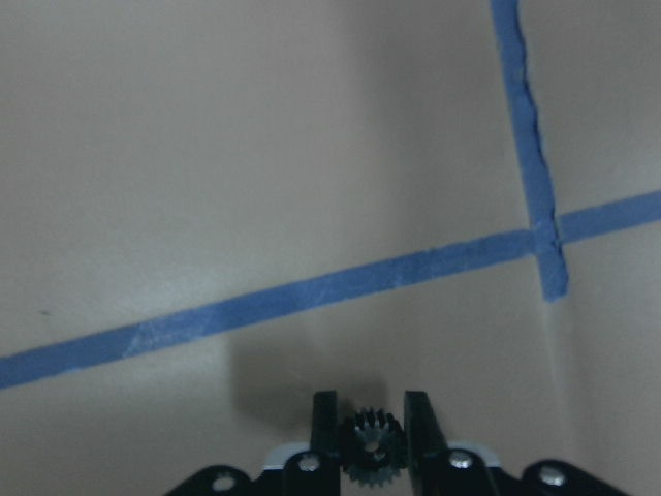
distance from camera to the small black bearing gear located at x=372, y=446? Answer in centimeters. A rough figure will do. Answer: 12 centimeters
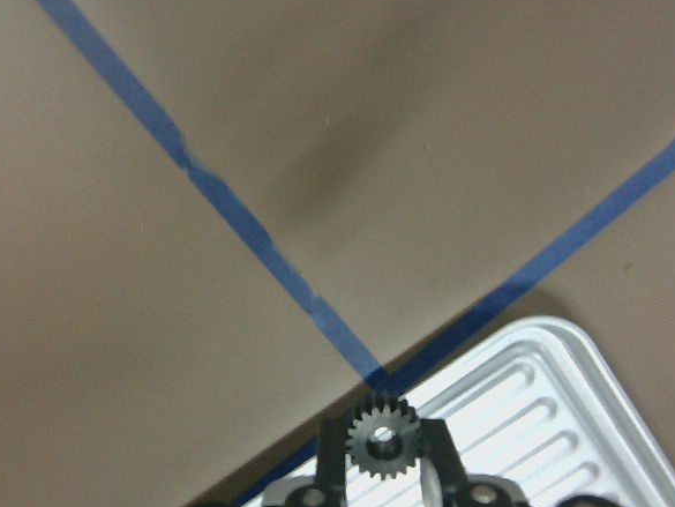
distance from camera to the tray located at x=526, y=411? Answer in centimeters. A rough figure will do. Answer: 24 centimeters
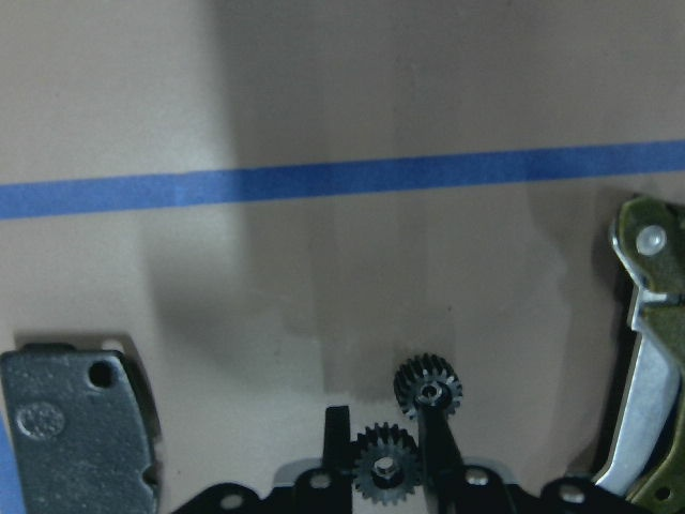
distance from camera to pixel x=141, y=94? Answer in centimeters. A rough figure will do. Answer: 14 centimeters
